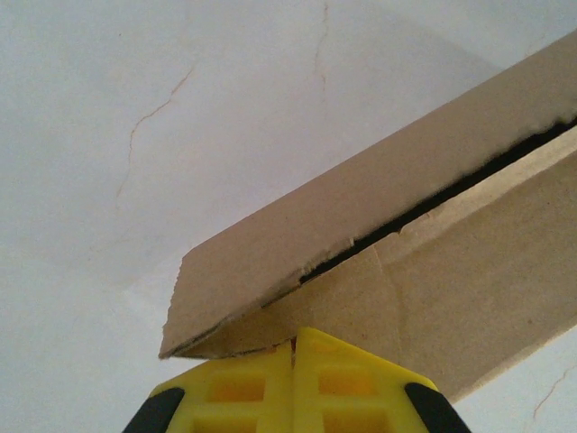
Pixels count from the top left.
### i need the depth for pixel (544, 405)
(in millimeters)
The camera is separated from pixel (544, 405) by 240 millimeters.

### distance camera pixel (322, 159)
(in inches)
Pixel (322, 159) lies at roughly 10.7 inches from the camera.

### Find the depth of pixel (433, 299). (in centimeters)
The camera sees pixel (433, 299) at a depth of 10.4 centimeters.

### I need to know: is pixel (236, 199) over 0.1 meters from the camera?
Yep

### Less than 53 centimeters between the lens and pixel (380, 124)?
Yep

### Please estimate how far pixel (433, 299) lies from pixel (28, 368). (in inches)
Between pixel (433, 299) and pixel (28, 368), the distance is 11.4 inches.

